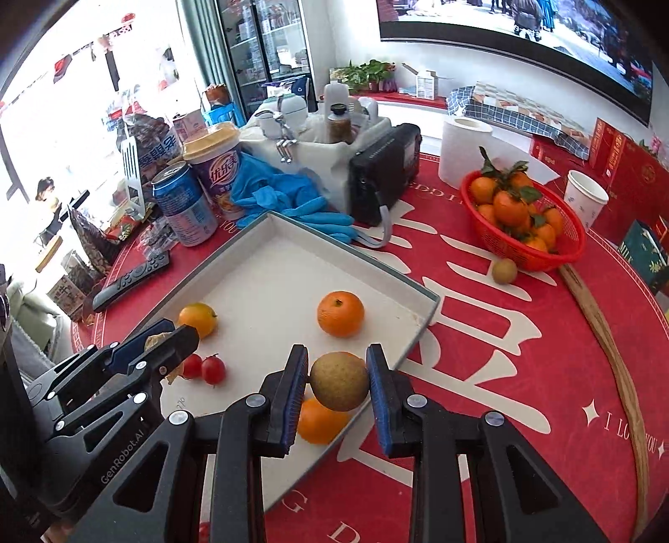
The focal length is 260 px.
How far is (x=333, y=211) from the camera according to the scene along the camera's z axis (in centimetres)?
30.0

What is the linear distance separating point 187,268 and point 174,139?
0.282 meters

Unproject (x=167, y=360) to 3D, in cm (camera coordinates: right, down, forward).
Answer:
(-9.6, 4.2, 11.8)

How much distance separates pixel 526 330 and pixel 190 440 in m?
0.257

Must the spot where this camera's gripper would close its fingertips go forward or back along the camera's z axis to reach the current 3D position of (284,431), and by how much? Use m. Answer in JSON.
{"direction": "back", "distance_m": 0.062}

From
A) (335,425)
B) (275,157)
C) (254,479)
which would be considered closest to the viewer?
(254,479)

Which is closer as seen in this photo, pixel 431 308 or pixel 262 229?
pixel 431 308

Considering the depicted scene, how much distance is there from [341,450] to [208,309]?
0.165 meters

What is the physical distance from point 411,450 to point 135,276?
37.9cm

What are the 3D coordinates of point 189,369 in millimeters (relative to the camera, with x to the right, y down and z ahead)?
(-126, 71, 185)

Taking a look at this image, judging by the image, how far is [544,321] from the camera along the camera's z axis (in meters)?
0.191

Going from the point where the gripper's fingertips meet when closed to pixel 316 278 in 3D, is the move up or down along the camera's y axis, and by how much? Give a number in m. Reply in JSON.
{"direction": "up", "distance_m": 0.044}

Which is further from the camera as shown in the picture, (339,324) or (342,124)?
(342,124)

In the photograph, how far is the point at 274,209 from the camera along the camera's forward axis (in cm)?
28.1

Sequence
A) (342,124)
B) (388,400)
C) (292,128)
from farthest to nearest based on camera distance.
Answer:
(292,128), (342,124), (388,400)

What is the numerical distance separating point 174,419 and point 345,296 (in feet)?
0.501

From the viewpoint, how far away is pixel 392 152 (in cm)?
25.6

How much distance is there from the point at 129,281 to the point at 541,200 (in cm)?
57.6

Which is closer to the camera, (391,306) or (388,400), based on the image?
(388,400)

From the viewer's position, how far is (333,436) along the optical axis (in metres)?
0.142

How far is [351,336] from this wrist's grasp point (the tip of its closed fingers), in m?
0.083

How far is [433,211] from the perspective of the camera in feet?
1.007

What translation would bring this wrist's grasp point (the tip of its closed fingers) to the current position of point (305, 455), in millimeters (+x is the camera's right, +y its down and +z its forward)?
(-24, 85, 26)

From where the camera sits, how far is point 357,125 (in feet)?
0.830

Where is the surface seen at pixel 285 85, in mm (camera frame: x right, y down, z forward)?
(-358, -1404, 1373)

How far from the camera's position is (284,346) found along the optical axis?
0.211 meters

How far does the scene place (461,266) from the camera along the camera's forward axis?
0.247 meters
